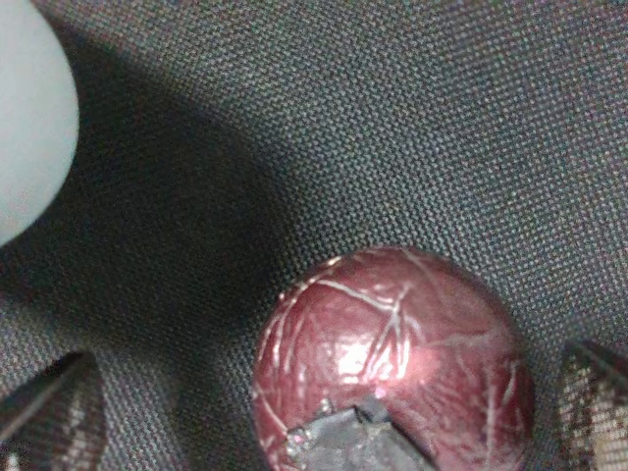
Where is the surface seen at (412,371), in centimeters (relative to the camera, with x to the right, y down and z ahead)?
(1.7, 2.4, 10.7)

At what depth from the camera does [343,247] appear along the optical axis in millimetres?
157

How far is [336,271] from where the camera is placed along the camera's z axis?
11.9 centimetres

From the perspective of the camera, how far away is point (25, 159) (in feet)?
0.37

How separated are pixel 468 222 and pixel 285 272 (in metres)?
0.05

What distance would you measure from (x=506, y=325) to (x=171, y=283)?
85 millimetres

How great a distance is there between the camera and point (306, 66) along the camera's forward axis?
152 millimetres

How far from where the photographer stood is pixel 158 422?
0.16 m

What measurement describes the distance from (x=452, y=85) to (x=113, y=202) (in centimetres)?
9.2

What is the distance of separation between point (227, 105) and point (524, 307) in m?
0.09

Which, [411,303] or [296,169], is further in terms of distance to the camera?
[296,169]

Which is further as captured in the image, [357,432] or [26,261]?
[26,261]

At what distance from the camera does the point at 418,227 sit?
0.16 metres

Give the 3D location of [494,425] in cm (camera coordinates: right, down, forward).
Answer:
(3.2, 3.4, 10.9)

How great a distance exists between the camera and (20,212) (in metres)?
0.12

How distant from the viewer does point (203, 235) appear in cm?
15.6

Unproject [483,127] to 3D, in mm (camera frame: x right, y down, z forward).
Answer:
(43, -28, 156)

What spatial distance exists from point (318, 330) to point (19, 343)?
87 mm

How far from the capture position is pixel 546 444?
0.16m

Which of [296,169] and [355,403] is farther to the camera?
[296,169]

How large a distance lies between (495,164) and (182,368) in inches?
3.88
